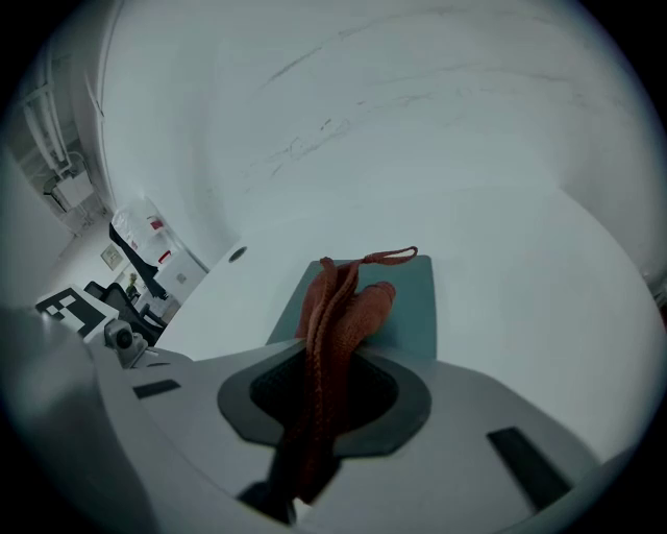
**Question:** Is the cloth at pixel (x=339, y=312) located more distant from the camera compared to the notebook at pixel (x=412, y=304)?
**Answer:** no

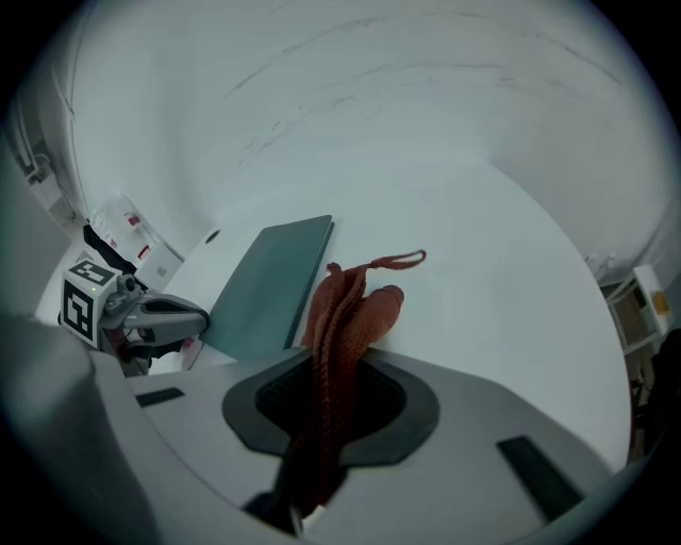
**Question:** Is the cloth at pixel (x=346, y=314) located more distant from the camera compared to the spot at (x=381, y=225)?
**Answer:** no

